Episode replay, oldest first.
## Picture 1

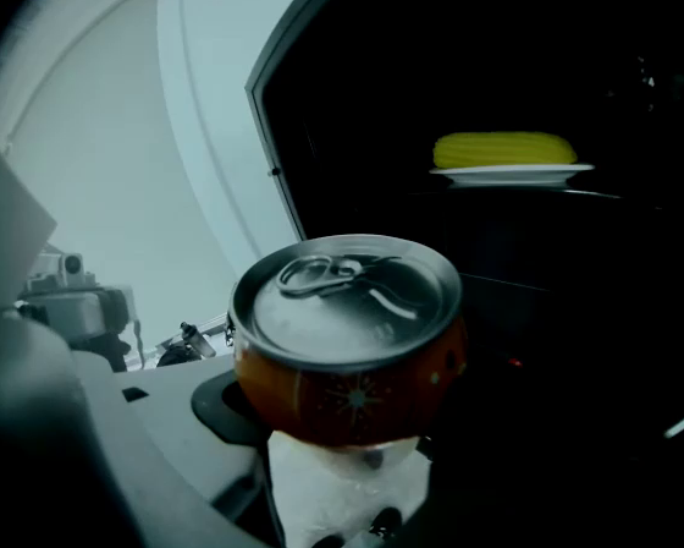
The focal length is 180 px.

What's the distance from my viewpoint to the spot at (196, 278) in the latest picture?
Depth: 83.2 cm.
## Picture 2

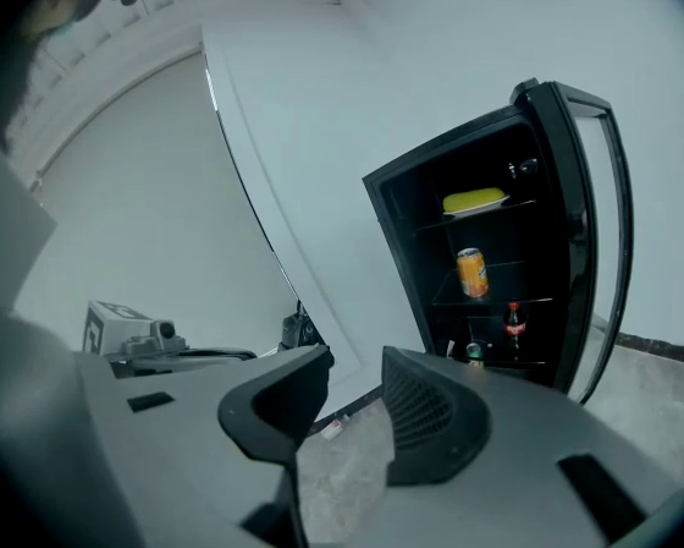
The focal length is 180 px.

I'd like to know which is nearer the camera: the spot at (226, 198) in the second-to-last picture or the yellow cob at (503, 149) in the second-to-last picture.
It looks like the yellow cob at (503, 149) in the second-to-last picture is nearer.
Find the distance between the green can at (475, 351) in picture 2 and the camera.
About 56.7 cm.
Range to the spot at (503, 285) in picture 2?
Looks like 39.4 cm.
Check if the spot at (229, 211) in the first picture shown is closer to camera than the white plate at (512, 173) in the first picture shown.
No
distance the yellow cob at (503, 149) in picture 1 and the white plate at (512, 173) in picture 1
They're about 3.1 cm apart.
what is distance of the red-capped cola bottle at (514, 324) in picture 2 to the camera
37.2 cm from the camera.
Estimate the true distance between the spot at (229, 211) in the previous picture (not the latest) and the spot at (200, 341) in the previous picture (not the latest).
80.6 cm
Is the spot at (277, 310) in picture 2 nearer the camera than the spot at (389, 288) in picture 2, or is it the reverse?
That would be the spot at (389, 288) in picture 2.
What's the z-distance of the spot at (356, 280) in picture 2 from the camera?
The spot at (356, 280) in picture 2 sits about 84.0 cm away.
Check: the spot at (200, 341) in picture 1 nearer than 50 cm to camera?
No
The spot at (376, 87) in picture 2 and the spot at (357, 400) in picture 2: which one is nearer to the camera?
I'd say the spot at (376, 87) in picture 2.
